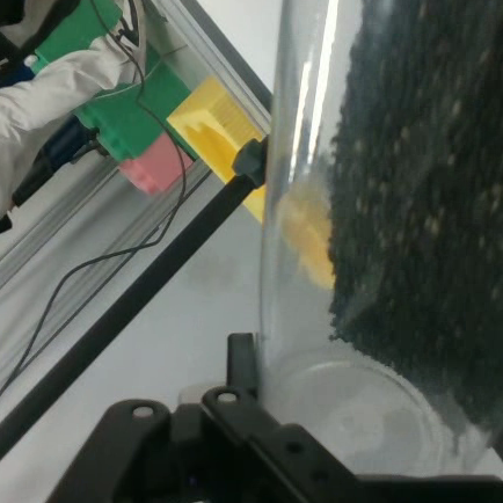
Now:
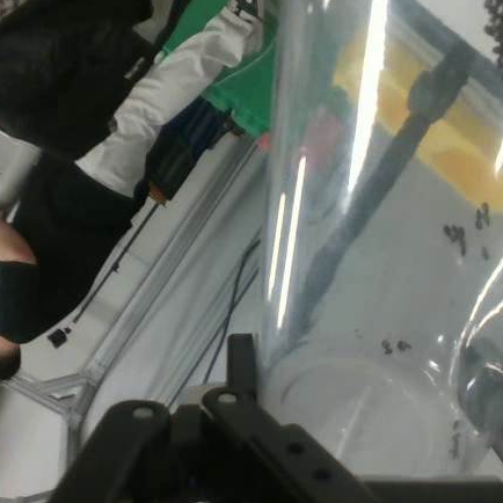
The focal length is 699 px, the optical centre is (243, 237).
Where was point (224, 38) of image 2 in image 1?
[102, 59]
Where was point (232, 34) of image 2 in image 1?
[110, 56]
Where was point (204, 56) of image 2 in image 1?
[78, 71]
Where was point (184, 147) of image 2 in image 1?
[44, 156]
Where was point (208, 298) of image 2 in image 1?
[38, 313]
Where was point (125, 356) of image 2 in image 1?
out of view
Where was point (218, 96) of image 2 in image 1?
[86, 114]
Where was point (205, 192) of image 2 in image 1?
[59, 205]
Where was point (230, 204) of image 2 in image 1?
[81, 221]
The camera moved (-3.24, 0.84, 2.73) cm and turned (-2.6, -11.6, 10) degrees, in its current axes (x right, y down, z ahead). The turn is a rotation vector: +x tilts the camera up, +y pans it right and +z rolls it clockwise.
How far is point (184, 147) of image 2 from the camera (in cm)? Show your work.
Match in image 1: (44, 156)
Lens distortion: small
With the camera's turn undone = (44, 156) rotated by (2.6, 11.6, -10) degrees = (176, 150)
Disparity in x = 176 − 184 = -8 px, too small to triangulate
Depth by eye ≈ 293.3 cm
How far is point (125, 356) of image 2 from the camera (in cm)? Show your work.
Match in image 1: out of view, so can't triangulate
Depth by eye ≈ 340.5 cm
